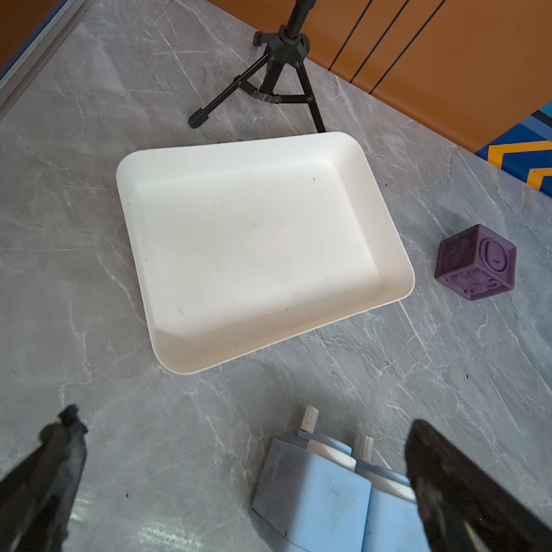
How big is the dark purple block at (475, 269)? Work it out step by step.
Real span ~ 8.8 cm
Edge pixels: (473, 300), (478, 224)
Span in the image = sqrt((478 - 473)**2 + (300 - 224)**2) = 76 px
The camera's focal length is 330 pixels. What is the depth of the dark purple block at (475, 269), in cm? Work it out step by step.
Depth = focal length * real span / span in the image = 330 * 8.8 / 76 = 38.2 cm
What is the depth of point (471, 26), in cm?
41.5
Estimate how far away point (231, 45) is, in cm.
43.3
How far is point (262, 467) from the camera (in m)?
0.284
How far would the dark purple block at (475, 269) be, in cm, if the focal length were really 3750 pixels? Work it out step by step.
Depth = focal length * real span / span in the image = 3750 * 8.8 / 76 = 434.2 cm
